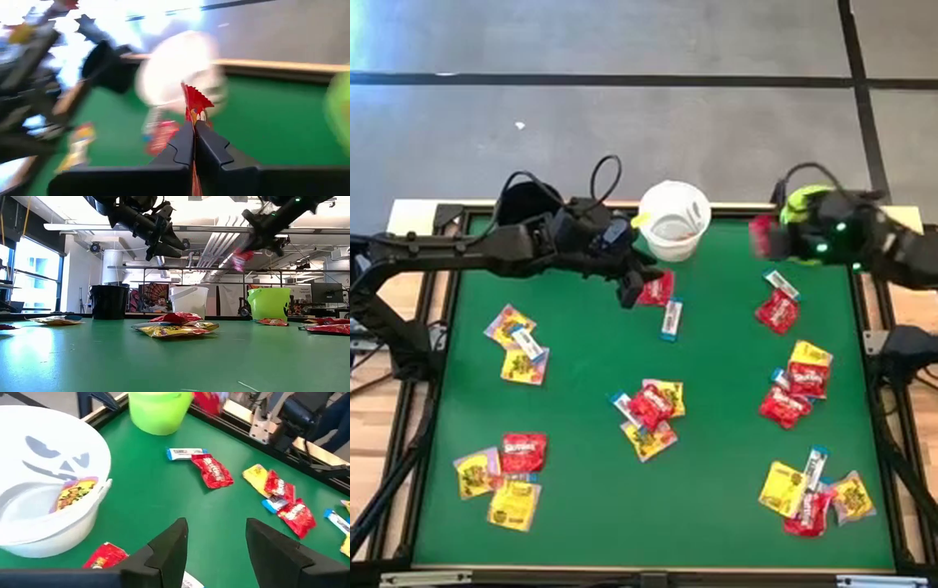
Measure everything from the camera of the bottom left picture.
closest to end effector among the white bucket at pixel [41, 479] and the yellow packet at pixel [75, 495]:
yellow packet
